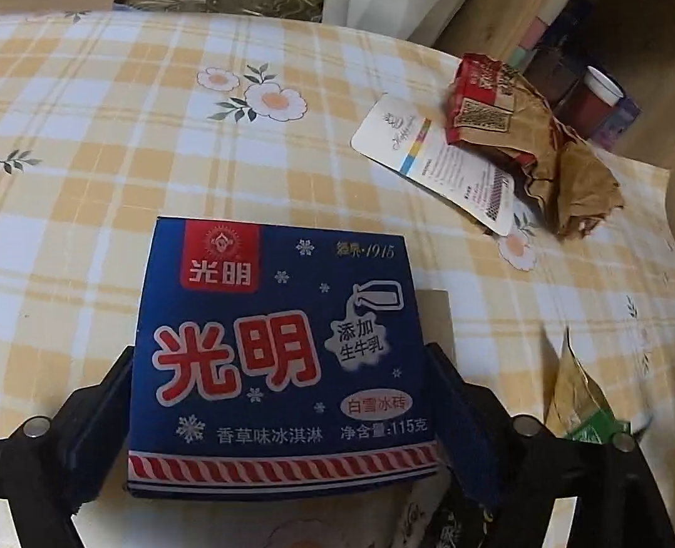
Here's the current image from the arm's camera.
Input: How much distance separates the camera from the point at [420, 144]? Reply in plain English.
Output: From the lens, the point at [420, 144] is about 22.2 centimeters away.
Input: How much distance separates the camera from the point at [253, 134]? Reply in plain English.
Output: From the lens, the point at [253, 134] is about 19.0 centimeters away.
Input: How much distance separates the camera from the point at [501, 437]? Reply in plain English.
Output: From the lens, the point at [501, 437] is about 7.8 centimeters away.
